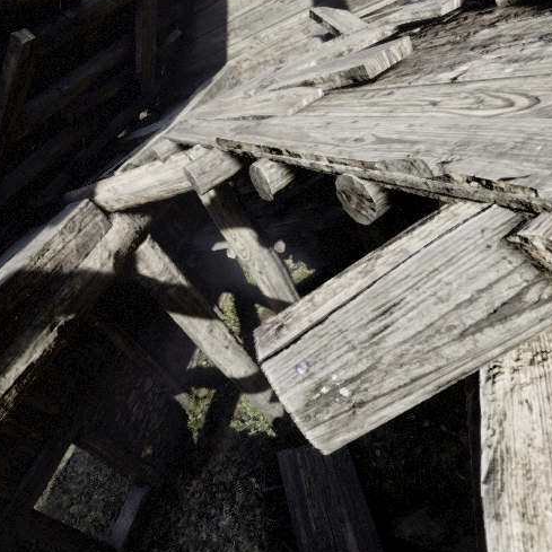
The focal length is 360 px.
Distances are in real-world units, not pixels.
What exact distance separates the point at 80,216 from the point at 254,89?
7.63 ft

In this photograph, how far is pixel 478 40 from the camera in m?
2.05

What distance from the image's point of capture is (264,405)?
7.16m

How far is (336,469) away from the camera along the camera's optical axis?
6374mm

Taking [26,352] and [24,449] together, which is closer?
[26,352]

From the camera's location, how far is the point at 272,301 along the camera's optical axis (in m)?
8.04

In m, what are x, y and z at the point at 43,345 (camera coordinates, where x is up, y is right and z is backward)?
(-0.66, -2.18, -3.40)

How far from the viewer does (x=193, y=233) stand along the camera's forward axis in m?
9.61

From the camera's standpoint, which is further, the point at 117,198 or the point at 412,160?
the point at 117,198

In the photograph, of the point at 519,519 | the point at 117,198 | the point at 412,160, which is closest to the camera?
the point at 519,519

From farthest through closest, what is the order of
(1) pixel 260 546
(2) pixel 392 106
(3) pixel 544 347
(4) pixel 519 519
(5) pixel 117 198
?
1. (1) pixel 260 546
2. (5) pixel 117 198
3. (2) pixel 392 106
4. (3) pixel 544 347
5. (4) pixel 519 519

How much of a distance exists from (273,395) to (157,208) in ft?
14.1

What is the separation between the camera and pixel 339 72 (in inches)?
90.5

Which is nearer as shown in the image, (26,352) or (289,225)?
(26,352)

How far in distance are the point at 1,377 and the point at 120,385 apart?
4.44 meters

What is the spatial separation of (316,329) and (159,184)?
3.37m

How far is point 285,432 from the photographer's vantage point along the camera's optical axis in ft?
24.4

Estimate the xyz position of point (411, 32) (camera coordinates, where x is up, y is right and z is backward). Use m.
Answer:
(1.98, 1.10, -2.94)

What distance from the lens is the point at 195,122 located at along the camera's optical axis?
3758 millimetres

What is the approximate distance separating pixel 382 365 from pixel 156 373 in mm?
7863

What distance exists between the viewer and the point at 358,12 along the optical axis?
242 inches

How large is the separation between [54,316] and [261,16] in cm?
624

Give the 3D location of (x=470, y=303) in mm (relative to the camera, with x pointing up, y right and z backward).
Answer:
(-69, 491, -911)
